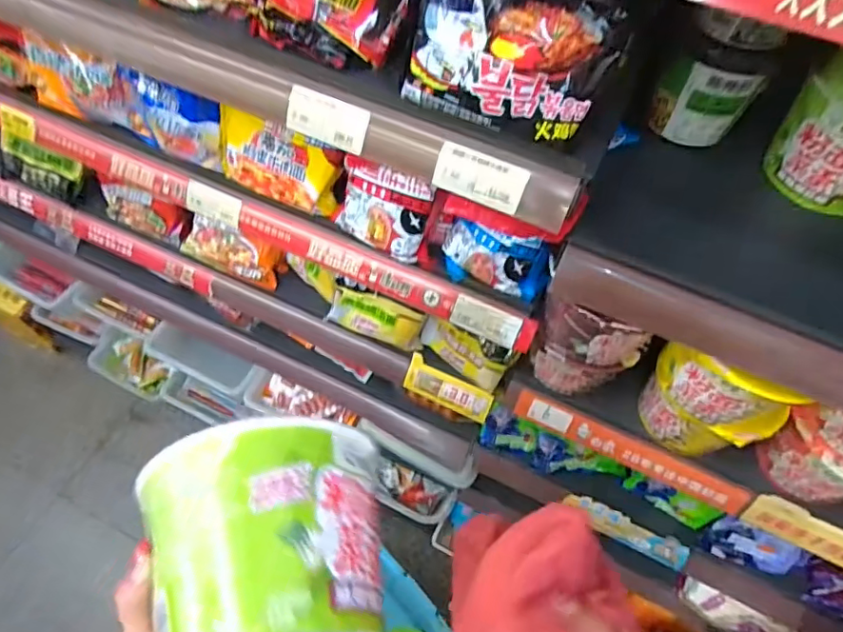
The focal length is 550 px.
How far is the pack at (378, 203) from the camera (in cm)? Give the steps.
Edge pixels: (344, 166), (433, 198)
Physical size ≈ 10.1 cm
Size in pixels = √((433 - 344)² + (198 - 166)²) = 95 px
Depth = focal length · physical size / size in pixels = 550 · 10.1 / 95 = 58.5 cm
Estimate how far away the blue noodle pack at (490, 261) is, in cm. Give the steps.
Edge pixels: (442, 243), (550, 277)
Physical size ≈ 12.3 cm
Size in pixels = √((550 - 442)² + (277 - 243)²) = 113 px
Depth = focal length · physical size / size in pixels = 550 · 12.3 / 113 = 59.9 cm
